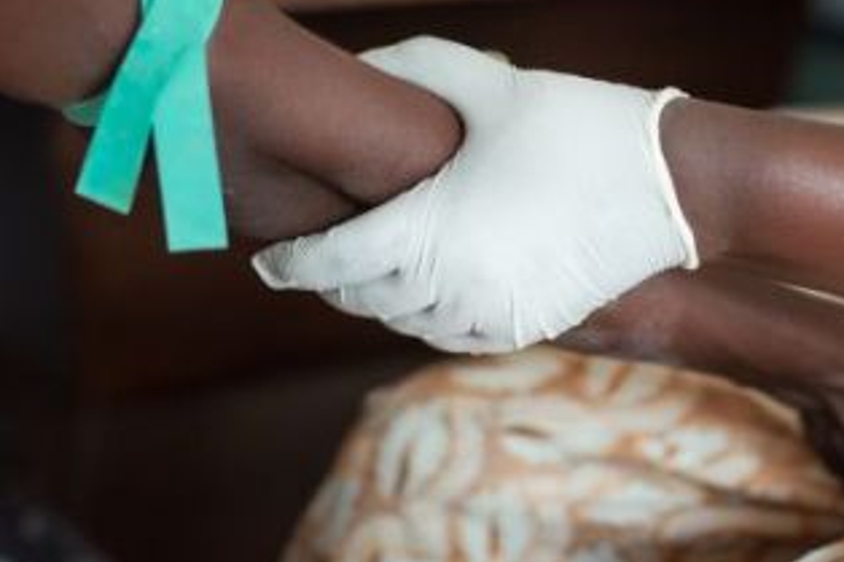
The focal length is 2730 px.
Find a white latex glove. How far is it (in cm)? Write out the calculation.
Position in the image: (506, 211)
Edges: (275, 286), (662, 151)
Apparent span = sqrt((662 - 275)**2 + (286 - 151)**2) = 410 px
Real span ~ 18.1 cm
Distance = focal length * real span / apparent span = 2730 * 18.1 / 410 = 120.5 cm
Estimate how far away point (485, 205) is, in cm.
119.9
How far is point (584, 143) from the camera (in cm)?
120.5
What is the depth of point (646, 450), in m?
1.43
